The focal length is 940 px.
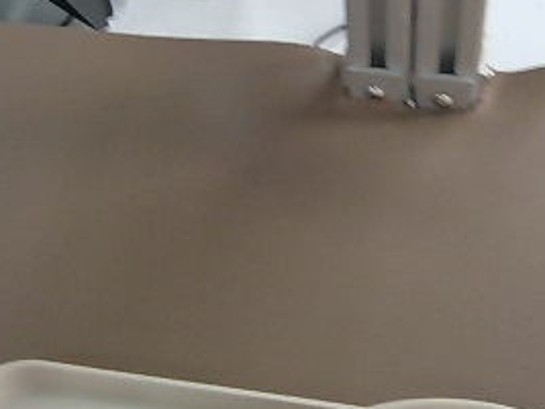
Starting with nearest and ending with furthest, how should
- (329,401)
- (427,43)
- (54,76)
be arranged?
(329,401), (427,43), (54,76)

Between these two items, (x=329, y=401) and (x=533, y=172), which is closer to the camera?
(x=329, y=401)

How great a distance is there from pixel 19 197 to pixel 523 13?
15.43 inches

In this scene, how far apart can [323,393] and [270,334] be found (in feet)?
0.121

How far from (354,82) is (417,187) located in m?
0.067

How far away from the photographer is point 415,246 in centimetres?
44.6

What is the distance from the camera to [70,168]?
0.497m

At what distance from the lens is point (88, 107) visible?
0.523 meters

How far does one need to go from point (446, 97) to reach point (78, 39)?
0.223 metres

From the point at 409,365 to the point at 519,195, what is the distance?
0.104 meters

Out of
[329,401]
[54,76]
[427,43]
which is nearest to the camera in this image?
[329,401]

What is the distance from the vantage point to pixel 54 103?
0.527 metres

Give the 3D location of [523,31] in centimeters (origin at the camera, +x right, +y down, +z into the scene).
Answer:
(18.0, -12.4, 66.9)

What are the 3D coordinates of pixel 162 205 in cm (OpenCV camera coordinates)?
(-5.6, 0.0, 47.7)

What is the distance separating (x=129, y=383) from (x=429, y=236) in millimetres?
154

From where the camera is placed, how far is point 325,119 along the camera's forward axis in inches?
19.56

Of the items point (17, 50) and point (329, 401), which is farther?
point (17, 50)

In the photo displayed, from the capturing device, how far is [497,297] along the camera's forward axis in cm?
42.7

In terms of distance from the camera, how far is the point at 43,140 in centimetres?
51.2

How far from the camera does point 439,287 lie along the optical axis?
0.433 metres

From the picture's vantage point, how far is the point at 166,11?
2.300ft

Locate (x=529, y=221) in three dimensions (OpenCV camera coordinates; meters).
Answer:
(0.121, 0.008, 0.447)
